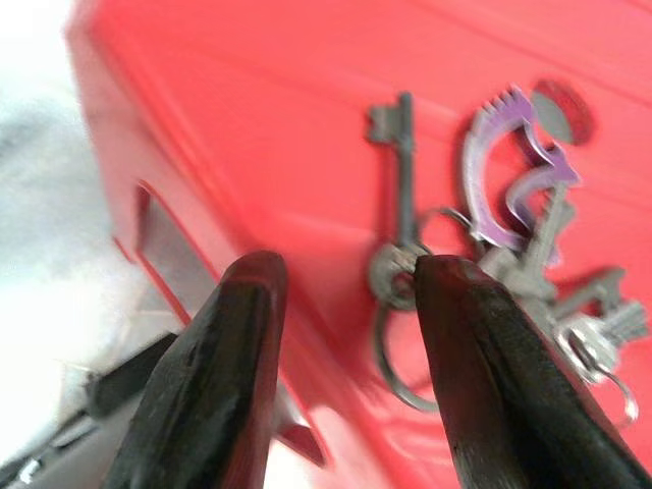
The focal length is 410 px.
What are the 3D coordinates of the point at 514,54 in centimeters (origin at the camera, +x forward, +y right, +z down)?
(14.5, 6.8, -6.5)

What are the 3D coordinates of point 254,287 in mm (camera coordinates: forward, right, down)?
(80, -14, 10)

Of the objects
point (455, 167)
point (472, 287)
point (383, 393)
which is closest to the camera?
point (472, 287)

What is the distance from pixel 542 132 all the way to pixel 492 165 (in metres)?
0.027

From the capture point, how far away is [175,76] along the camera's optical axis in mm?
106

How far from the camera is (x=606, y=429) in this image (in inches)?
2.15

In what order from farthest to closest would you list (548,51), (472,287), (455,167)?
1. (548,51)
2. (455,167)
3. (472,287)

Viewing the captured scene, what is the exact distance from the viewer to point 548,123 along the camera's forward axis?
0.144 metres

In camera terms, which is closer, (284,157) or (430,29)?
(284,157)

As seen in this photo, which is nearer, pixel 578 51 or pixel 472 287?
pixel 472 287

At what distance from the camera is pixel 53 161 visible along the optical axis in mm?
490

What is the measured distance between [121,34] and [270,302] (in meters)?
0.082

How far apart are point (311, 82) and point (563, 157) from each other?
9.0 centimetres

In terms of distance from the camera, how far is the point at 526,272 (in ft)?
0.382

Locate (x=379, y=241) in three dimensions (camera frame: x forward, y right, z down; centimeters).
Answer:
(11.4, 1.5, 0.1)

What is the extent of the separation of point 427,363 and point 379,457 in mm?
26

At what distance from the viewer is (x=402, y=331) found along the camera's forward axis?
0.351 feet

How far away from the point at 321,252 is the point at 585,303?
0.085 metres

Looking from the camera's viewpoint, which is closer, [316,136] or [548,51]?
[316,136]

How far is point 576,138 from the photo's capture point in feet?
0.484

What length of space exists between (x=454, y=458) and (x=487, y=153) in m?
0.089

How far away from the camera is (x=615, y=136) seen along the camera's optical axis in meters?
0.155

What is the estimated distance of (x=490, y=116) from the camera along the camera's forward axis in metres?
0.130
